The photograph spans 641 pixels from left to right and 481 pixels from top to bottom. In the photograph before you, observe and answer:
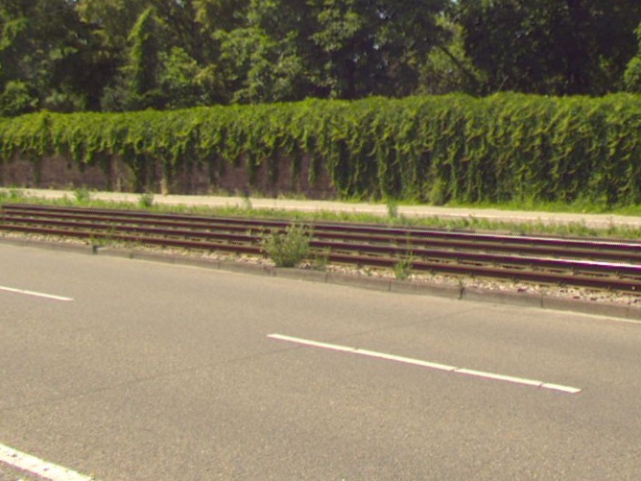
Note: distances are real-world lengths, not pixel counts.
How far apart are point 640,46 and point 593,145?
34.6 ft

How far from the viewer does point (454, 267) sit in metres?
13.9

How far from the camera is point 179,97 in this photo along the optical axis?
140ft

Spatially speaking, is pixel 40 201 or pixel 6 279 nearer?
pixel 6 279

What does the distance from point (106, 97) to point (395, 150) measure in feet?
74.4

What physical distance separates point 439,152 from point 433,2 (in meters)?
7.79

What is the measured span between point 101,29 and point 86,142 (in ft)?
27.9

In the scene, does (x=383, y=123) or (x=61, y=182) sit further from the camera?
(x=61, y=182)

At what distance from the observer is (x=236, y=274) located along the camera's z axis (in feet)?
42.4

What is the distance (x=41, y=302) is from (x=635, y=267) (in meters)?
8.29

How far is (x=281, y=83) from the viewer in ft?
102

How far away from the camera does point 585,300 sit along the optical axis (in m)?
10.1

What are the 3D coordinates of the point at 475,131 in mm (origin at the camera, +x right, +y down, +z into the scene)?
(4036, -2758, 24608)

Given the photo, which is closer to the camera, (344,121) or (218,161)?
(344,121)

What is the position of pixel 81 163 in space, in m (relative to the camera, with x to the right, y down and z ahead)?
(-9.24, -2.91, 37.45)

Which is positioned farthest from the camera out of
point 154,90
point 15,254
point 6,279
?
point 154,90

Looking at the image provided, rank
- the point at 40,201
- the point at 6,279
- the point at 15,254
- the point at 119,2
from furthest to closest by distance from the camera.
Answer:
the point at 119,2 > the point at 40,201 > the point at 15,254 > the point at 6,279

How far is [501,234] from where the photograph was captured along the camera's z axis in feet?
59.9

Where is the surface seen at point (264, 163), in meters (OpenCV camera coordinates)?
(-1.76, -2.39, 30.64)

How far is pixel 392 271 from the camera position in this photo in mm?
13131

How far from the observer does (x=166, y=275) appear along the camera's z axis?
12.8 m

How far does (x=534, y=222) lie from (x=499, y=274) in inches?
345

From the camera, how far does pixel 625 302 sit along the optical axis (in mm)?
9477
